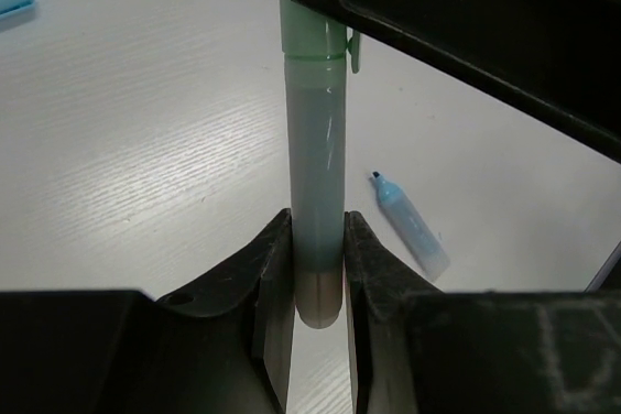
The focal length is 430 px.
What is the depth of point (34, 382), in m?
0.03
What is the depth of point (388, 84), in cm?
43.0
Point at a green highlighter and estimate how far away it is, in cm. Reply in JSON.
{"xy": [314, 41], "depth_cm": 9.4}
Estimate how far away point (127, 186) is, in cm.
29.1
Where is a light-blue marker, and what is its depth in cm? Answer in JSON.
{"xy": [404, 217], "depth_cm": 36.8}
